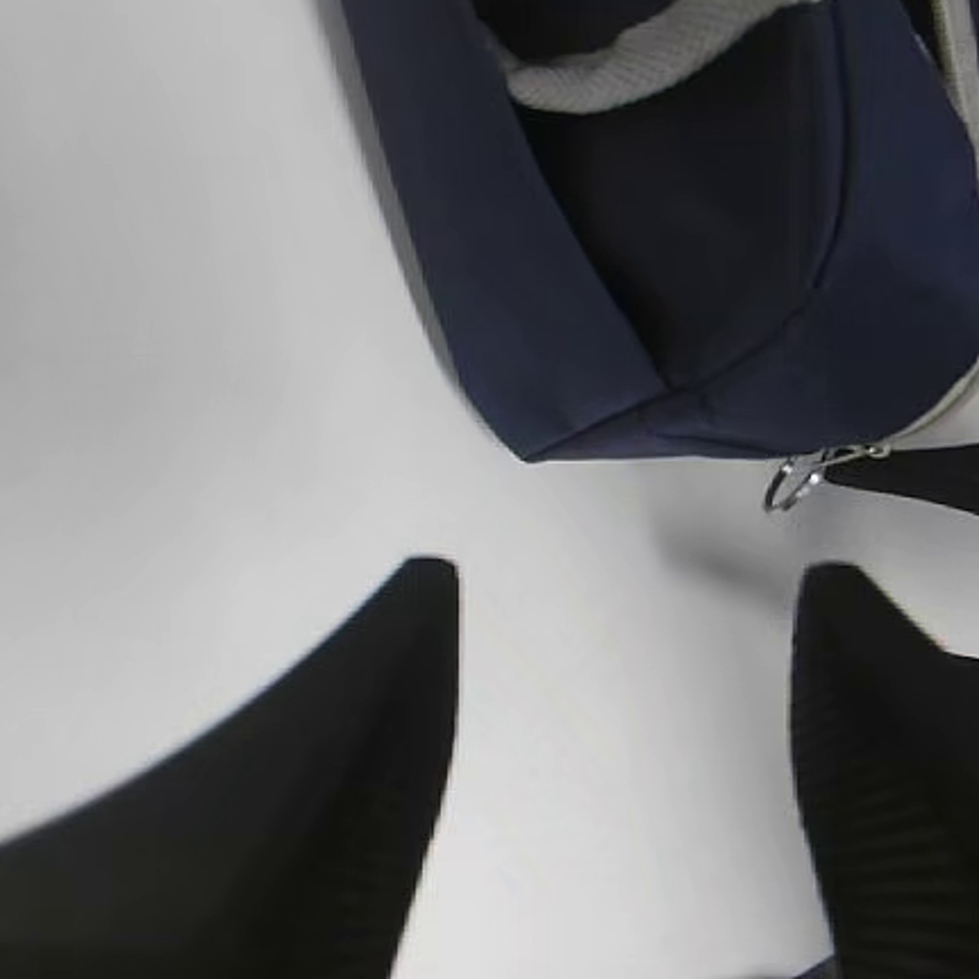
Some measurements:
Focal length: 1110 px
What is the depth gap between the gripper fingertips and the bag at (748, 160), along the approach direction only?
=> 10.5 centimeters
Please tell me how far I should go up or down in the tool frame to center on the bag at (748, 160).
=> 4.0 centimeters up
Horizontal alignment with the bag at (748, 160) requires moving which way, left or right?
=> right
